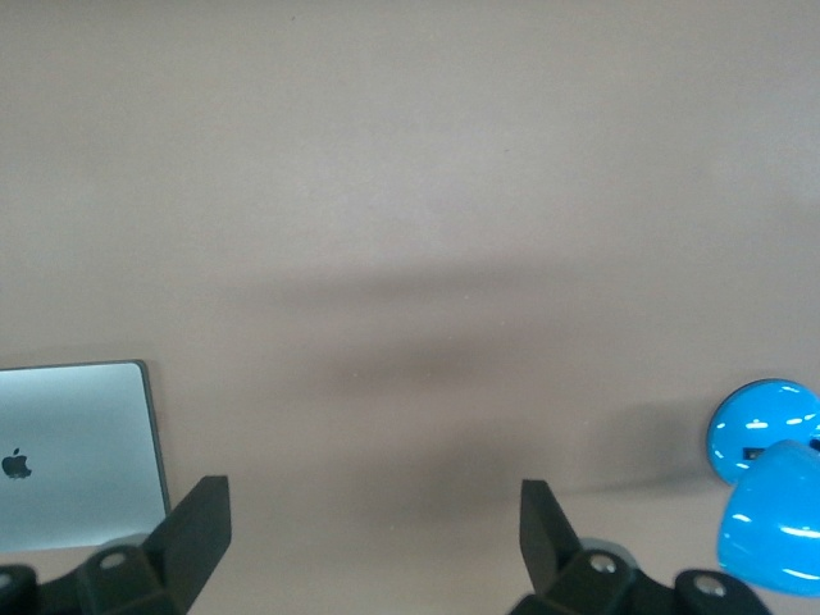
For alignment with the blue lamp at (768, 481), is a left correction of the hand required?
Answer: No.
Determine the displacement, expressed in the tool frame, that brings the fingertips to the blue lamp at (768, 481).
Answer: Right 26.3 cm; down 8.2 cm; forward 17.2 cm.
